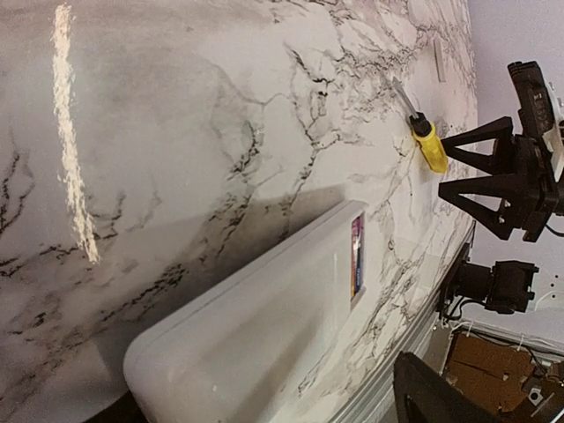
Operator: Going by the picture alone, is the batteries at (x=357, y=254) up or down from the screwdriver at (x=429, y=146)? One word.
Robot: down
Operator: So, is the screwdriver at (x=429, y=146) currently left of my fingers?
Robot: no
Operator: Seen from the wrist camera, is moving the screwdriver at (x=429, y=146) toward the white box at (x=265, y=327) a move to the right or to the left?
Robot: left
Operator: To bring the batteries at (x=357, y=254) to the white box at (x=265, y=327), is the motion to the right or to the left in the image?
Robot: left
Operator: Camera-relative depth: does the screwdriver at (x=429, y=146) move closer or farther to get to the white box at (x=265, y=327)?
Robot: closer
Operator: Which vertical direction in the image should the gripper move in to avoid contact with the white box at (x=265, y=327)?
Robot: down
